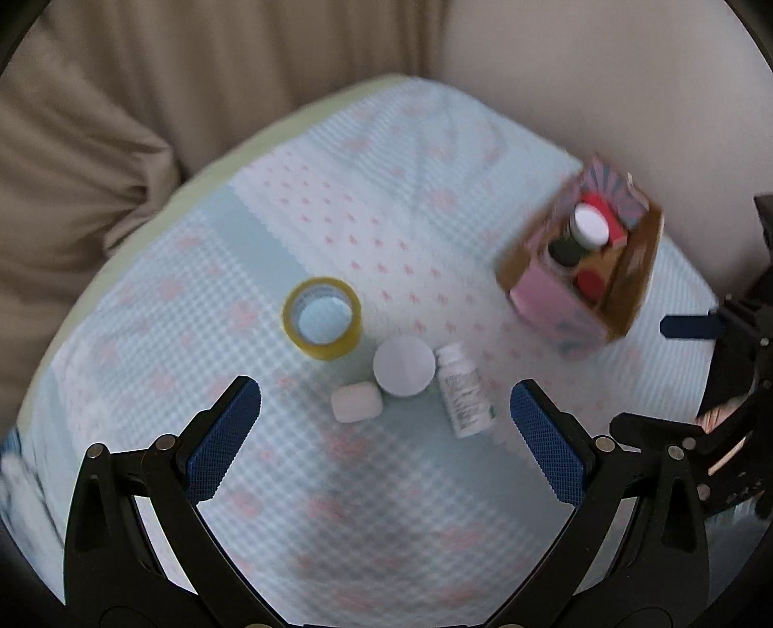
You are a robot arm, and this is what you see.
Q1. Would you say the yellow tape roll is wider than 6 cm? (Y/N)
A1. Y

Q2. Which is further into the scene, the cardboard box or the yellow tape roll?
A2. yellow tape roll

